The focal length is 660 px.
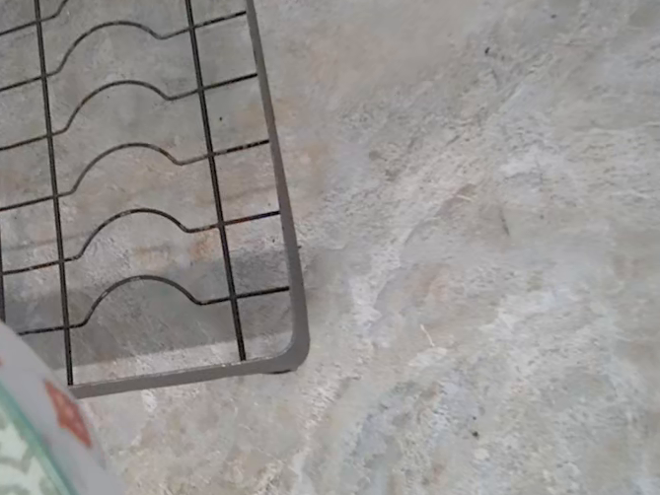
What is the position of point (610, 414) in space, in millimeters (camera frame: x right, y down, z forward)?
(111, 67, 328)

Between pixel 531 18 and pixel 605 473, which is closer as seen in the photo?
pixel 605 473

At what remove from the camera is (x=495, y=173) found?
1.165 feet

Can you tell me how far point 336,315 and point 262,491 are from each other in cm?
8.9

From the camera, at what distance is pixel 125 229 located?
1.120ft

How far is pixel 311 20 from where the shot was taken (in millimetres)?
382

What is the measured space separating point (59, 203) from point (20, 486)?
25.2cm

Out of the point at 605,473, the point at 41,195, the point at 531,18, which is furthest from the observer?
the point at 531,18

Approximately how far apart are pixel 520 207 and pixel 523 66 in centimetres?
6.7

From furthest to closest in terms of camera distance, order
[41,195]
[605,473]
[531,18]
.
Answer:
[531,18] > [41,195] > [605,473]

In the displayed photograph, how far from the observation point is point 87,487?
0.253ft

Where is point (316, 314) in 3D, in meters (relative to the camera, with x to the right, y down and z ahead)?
(-0.011, 0.032, 0.344)

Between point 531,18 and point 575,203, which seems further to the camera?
point 531,18

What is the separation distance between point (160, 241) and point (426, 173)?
137 millimetres

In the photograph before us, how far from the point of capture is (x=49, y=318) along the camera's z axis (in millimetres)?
333

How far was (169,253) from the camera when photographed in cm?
33.7

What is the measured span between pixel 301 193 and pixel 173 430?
0.134 metres

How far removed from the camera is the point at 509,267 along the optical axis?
0.344 m

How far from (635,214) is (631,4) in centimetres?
9.6

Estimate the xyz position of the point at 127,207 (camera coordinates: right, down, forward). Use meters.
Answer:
(-0.109, -0.020, 0.343)

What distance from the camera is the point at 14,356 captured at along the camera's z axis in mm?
82

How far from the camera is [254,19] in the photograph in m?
0.356

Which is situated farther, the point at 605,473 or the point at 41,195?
the point at 41,195
